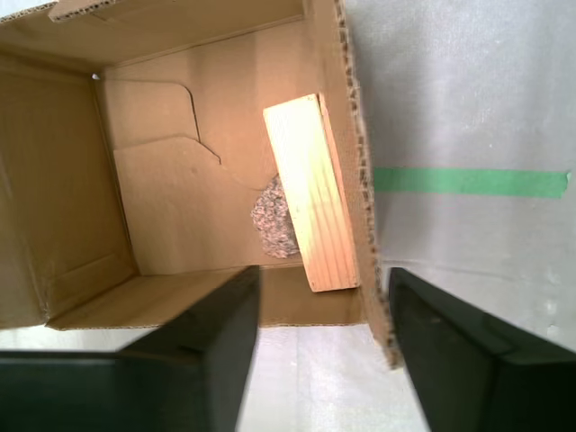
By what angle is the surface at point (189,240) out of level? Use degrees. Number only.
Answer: 3
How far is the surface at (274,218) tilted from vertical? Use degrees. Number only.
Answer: 81
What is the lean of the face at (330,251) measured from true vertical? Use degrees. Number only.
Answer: 85
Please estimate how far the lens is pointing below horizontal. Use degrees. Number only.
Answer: 72
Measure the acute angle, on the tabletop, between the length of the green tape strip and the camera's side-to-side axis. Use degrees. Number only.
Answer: 0
